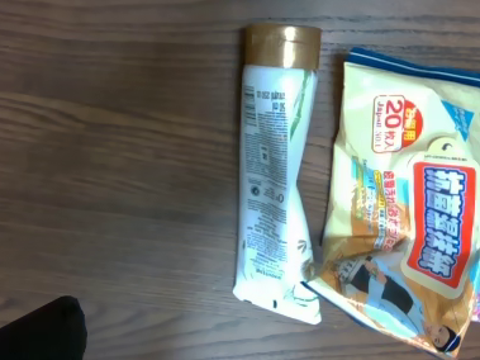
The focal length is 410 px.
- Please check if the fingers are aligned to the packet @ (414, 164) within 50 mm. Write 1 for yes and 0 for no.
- 0
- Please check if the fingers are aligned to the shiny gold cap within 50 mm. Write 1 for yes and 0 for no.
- 1
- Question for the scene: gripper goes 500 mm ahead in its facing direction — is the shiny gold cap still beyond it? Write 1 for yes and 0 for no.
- 0
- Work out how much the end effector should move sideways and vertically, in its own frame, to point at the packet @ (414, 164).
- 83 mm right and 44 mm down
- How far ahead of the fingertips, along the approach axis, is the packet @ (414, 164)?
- 185 mm
